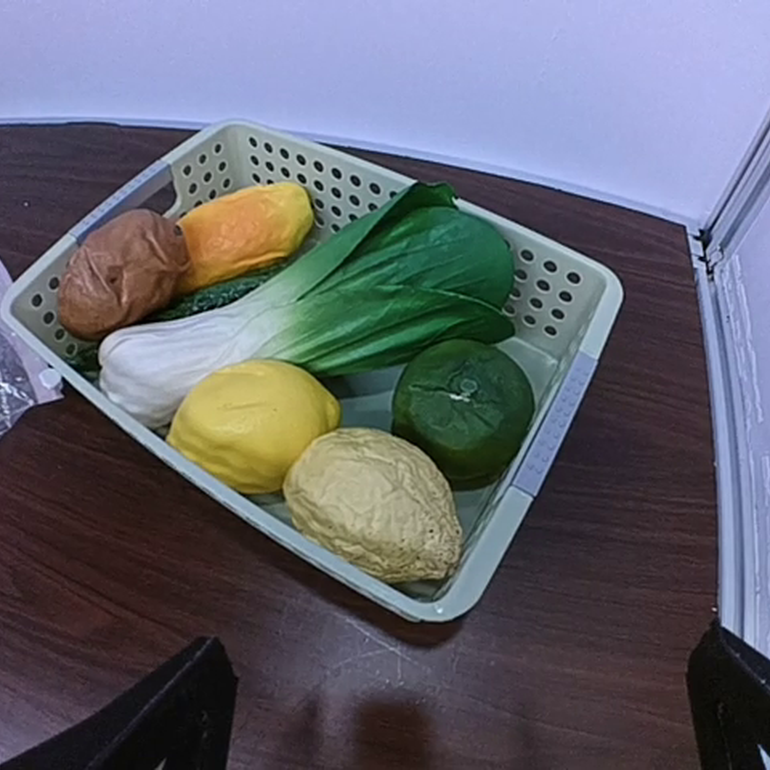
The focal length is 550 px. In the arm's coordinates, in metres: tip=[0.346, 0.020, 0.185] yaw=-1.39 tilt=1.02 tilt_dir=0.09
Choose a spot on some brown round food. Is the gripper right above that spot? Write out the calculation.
Brown round food: pixel (122, 273)
Going straight down, the gripper lands at: (413, 695)
Gap right in the image ≈ -0.168 m
Gap up in the image ≈ 0.183 m
Image right, in the arm's axes = (cos(yaw), sin(yaw)) = (cos(-1.39), sin(-1.39)) = (0.180, -0.984)
Image up, in the arm's axes = (-sin(yaw), cos(yaw)) = (0.984, 0.180)
Move = gap right × image right + gap up × image up = -0.168 × (0.180, -0.984) + 0.183 × (0.984, 0.180) = (0.150, 0.198) m
Target = tip + move = (0.346, 0.020) + (0.150, 0.198) = (0.496, 0.218) m
Distance to move = √(0.150² + 0.198²) = 0.248 m
Lined up (within 0.02 m)? 0.248 ≥ 0.02, so no
